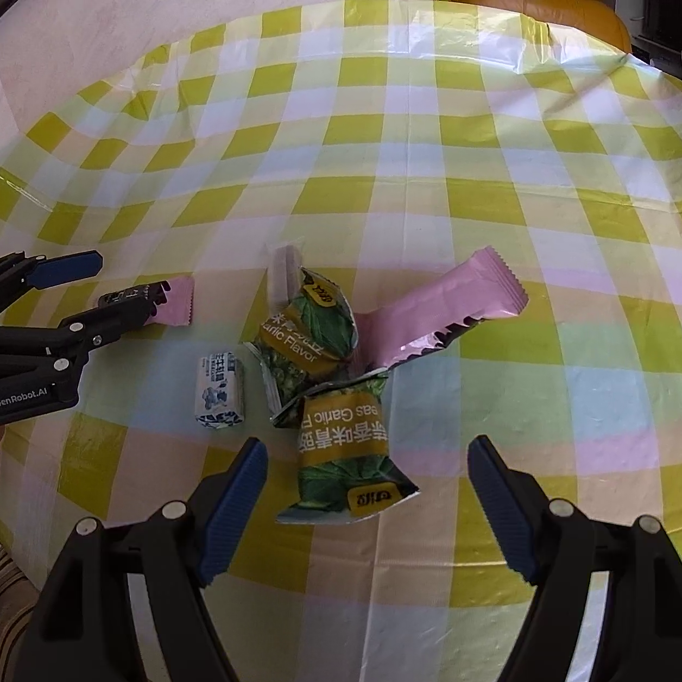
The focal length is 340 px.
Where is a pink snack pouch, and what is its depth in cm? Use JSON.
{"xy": [479, 290], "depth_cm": 12.7}
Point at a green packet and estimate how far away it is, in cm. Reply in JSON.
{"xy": [349, 479], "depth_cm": 11.6}
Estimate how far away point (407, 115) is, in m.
0.276
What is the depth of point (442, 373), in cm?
15.3
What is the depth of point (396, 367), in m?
0.156
